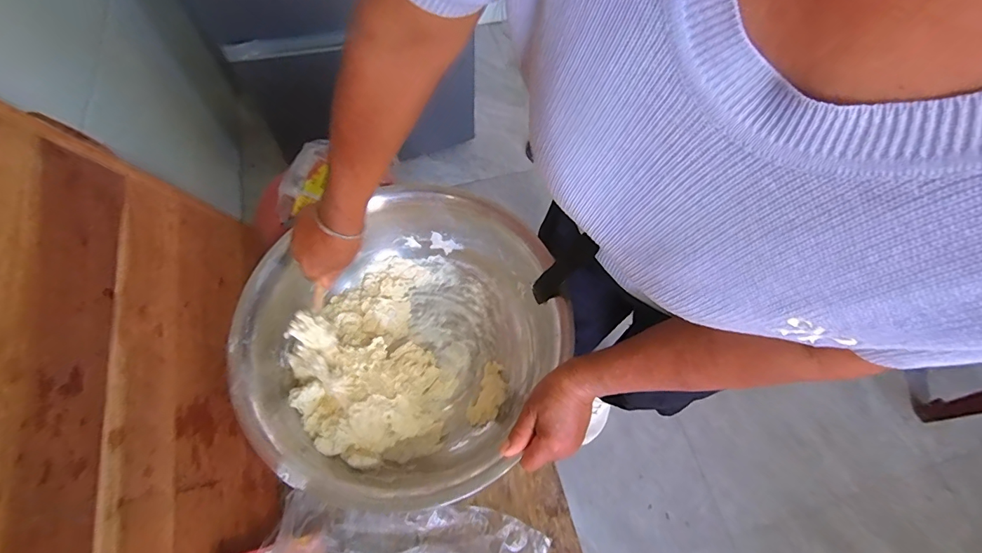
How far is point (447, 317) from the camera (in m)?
0.51
